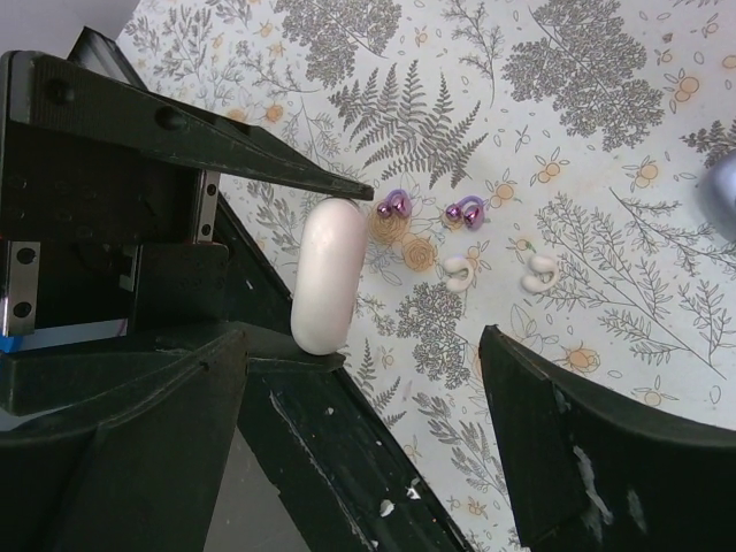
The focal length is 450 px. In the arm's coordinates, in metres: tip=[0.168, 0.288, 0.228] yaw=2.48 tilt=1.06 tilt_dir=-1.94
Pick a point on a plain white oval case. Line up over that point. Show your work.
Plain white oval case: pixel (336, 227)
Going straight down, the gripper lands at: (498, 337)
Error right in the picture ≈ -0.018 m
Error up in the picture ≈ 0.042 m
Picture right, in the arm's axes = (cos(yaw), sin(yaw)) = (cos(2.48), sin(2.48)) = (-0.789, 0.614)
Picture up, in the arm's axes = (-sin(yaw), cos(yaw)) = (-0.614, -0.789)
Move = error right · picture right + error up · picture up = -0.018 · (-0.789, 0.614) + 0.042 · (-0.614, -0.789) = (-0.012, -0.044) m
Goal = tip + move = (0.168, 0.288) + (-0.012, -0.044) = (0.156, 0.244) m
Distance to move = √((-0.012)² + (-0.044)²) = 0.046 m
Lined up before the move (within 0.02 m)? 0.046 ≥ 0.02, so no
